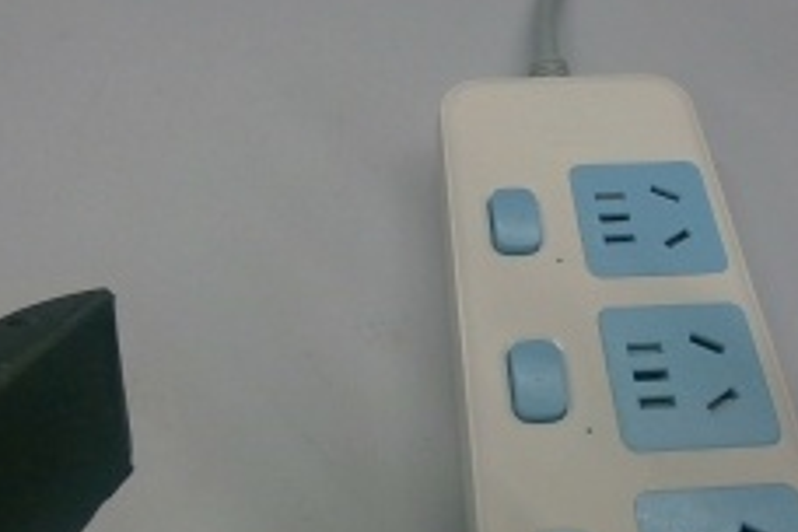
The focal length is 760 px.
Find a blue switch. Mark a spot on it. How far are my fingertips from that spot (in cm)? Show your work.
Where the fingertips would meet: pixel (485, 313), depth ≈ 11.2 cm
Blue switch: pixel (537, 376), depth ≈ 16.3 cm
Ahead = object depth − fingertip depth = 16.3 − 11.2 = 5.1 cm
Right of the fingertips ≈ 1.5 cm
Down from the fingertips ≈ 1.7 cm
Distance = √(ahead² + right² + down²) = √(5.1² + 1.5² + 1.7²) = 5.6 cm
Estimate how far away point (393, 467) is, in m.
0.183
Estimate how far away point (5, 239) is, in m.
0.216
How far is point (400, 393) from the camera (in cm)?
19.3
